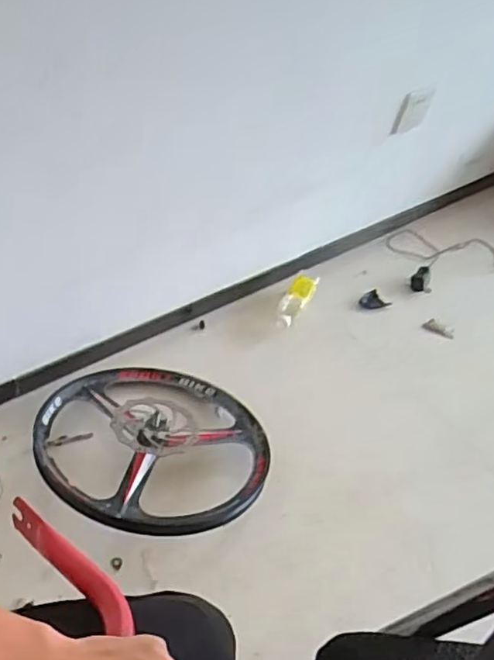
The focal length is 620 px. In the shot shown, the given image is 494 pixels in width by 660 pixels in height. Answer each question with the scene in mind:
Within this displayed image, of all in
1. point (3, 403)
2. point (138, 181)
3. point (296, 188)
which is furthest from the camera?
point (296, 188)

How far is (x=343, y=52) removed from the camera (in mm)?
1173

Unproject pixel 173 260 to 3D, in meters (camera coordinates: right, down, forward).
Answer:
(-0.150, -0.129, 1.265)

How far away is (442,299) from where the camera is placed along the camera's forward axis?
161.1cm

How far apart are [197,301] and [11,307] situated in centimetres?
46.2

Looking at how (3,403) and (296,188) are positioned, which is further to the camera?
(296,188)

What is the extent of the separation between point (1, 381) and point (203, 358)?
412 mm

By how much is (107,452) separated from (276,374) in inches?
15.53

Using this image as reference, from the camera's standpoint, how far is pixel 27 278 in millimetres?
1007

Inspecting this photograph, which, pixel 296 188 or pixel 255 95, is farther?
pixel 296 188

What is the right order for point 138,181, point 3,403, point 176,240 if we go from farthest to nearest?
point 176,240 → point 3,403 → point 138,181

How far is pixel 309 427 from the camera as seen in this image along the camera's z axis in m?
1.231

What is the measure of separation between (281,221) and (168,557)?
78.0 cm

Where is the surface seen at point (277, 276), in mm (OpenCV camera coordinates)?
(63, -113, 1539)

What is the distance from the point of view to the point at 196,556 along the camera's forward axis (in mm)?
1040

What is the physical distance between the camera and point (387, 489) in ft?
3.765

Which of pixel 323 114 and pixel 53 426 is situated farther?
pixel 323 114

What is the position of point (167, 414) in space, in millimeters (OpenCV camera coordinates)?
(-141, 151, 1080)

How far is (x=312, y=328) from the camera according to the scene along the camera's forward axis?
1429mm

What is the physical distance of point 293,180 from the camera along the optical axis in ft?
4.578

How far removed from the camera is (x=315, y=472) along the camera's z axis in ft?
3.797

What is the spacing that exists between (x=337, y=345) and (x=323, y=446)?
0.905 feet

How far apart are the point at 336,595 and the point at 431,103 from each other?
1.076 metres
